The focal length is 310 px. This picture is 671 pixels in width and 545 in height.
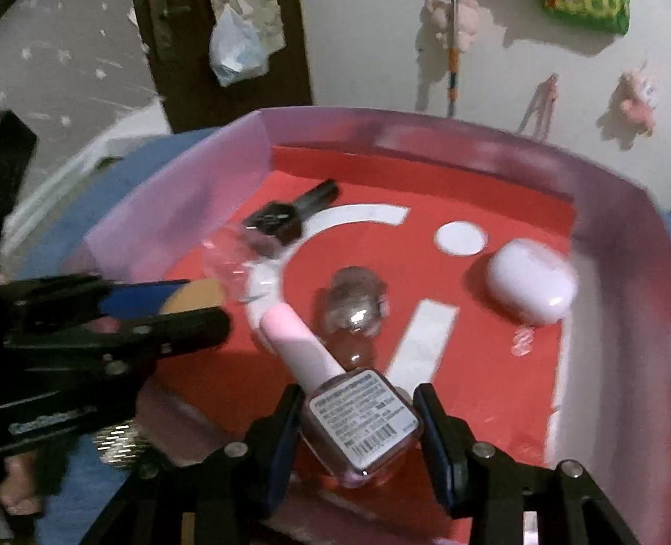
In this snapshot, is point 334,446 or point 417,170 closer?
point 334,446

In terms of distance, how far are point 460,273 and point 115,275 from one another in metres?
0.225

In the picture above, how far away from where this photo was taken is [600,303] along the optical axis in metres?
0.145

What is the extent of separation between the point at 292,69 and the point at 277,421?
1.472m

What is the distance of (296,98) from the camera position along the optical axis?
1279 millimetres

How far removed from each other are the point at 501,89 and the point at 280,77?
0.905 meters

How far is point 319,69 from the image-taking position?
1.261 m

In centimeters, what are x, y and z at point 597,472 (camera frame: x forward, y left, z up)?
(8.2, -12.5, -9.1)

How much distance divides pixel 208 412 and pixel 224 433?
0.016 m

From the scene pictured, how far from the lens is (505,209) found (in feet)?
0.639

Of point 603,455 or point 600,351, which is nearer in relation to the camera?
point 603,455

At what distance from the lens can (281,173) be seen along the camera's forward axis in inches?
10.96

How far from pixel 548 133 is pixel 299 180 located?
3.961 ft

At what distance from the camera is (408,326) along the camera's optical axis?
0.515 feet

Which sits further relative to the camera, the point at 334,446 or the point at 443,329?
the point at 443,329

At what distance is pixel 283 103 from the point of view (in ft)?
4.006

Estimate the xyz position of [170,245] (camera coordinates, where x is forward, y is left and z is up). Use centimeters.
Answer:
(20.9, 12.4, 2.4)

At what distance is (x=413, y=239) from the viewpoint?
0.201 metres

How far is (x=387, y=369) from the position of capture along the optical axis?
141mm

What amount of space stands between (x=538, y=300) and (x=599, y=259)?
10.5 cm

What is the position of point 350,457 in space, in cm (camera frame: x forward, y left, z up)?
(7.9, -0.4, -5.4)

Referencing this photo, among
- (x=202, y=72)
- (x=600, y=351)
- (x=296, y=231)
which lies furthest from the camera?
(x=202, y=72)

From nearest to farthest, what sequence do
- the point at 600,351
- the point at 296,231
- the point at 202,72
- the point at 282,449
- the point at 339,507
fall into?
the point at 282,449, the point at 339,507, the point at 600,351, the point at 296,231, the point at 202,72
